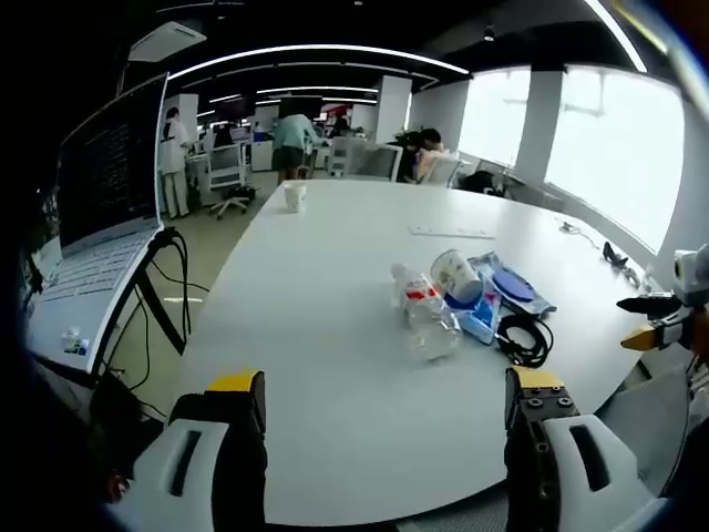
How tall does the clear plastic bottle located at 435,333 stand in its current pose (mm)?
~55mm
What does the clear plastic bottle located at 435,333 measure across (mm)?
~57mm
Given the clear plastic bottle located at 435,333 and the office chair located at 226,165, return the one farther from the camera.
the office chair
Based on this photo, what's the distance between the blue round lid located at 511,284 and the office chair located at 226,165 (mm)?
~2970mm
